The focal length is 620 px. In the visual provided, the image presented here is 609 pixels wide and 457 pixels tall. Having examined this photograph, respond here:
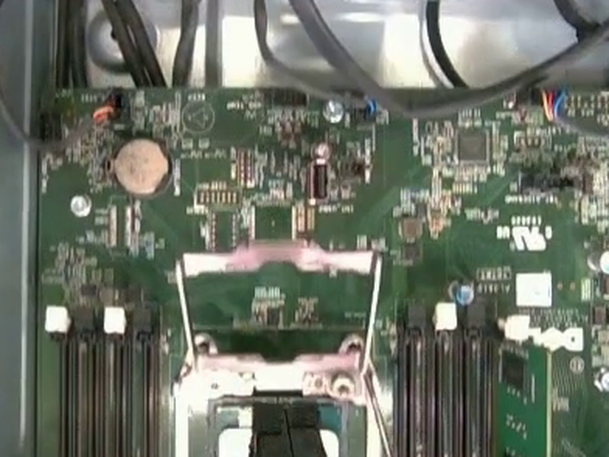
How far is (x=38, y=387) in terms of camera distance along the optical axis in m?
0.23

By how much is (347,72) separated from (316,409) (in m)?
0.10

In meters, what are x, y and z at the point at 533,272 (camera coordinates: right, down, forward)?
(0.084, 0.016, 0.236)

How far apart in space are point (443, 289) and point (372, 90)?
0.08 metres

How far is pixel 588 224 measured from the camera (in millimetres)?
237

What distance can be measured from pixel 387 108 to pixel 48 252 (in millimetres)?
134

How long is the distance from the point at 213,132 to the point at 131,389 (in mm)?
99

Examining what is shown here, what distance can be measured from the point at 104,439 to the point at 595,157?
21.0cm

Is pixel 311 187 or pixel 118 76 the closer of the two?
pixel 311 187

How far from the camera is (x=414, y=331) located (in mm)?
219

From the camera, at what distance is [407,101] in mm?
223

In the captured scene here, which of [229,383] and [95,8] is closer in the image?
[229,383]

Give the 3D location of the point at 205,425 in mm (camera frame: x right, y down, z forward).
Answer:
(-35, 70, 221)

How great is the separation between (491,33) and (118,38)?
5.79 inches

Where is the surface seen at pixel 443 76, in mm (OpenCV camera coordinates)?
(54, -60, 244)

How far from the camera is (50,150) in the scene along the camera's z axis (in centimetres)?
20.6

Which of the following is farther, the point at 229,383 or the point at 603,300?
the point at 603,300

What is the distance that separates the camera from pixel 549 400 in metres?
0.20

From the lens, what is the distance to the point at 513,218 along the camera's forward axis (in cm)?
23.5

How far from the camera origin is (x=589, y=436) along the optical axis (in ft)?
0.78

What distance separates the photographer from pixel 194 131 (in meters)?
0.23
